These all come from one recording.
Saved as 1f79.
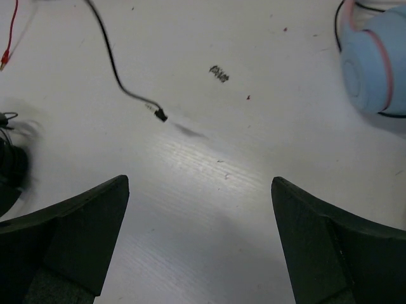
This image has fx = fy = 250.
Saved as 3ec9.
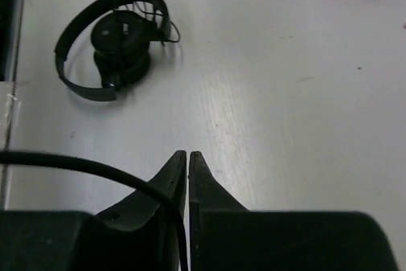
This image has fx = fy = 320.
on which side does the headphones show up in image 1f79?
Right
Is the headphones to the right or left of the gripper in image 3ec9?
Left
